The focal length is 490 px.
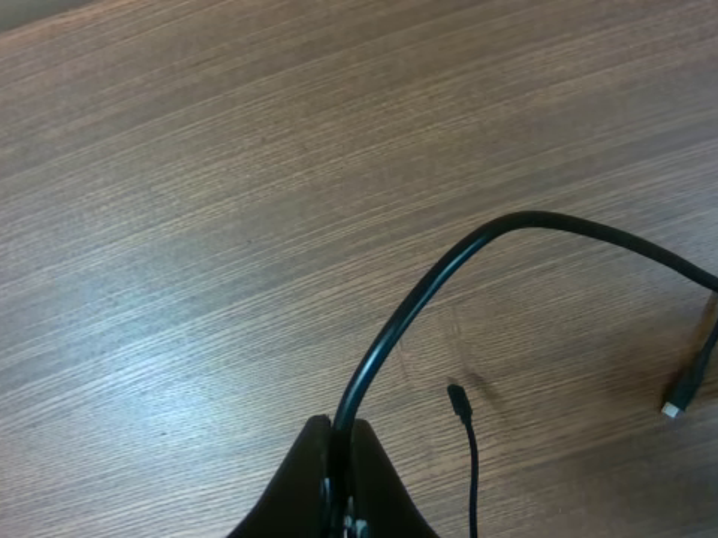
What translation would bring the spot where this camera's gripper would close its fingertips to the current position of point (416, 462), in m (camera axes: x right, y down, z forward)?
(0.038, 0.080, 0.192)

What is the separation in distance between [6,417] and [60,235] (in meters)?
0.122

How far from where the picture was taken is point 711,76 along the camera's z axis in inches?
12.36

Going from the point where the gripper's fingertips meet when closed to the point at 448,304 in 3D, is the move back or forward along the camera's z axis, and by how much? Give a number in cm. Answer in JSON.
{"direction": "forward", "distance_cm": 20.5}

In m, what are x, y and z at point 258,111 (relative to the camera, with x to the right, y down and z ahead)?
(-0.068, -0.106, 0.324)

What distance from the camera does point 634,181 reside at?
12.05 inches

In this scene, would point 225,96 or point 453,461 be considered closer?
point 453,461

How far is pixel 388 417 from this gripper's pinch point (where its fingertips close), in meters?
0.205

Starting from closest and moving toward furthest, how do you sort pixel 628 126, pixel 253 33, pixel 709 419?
pixel 709 419
pixel 628 126
pixel 253 33

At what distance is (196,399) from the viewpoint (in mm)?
298

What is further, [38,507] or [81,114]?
[81,114]

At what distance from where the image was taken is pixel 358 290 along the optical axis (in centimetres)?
30.4

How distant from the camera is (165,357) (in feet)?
0.993

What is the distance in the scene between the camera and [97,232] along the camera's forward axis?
31.7 centimetres

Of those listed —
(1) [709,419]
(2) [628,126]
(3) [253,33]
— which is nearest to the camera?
(1) [709,419]

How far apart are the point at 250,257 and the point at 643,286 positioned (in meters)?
0.242

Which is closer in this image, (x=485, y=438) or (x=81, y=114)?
(x=485, y=438)

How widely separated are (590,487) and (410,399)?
113 millimetres

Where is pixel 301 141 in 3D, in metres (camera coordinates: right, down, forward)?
(-0.038, -0.084, 0.320)

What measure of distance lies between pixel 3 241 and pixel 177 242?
12.3cm

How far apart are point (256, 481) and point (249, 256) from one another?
139mm

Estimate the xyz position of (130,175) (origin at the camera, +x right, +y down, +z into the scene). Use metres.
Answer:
(-0.154, -0.063, 0.322)

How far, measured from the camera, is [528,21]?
325mm

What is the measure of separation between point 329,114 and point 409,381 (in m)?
0.180

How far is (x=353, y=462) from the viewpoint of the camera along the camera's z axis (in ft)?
0.240

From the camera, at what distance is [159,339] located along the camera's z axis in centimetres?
30.4

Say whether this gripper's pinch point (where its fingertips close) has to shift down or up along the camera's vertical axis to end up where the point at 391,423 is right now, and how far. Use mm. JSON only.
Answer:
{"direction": "down", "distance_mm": 59}
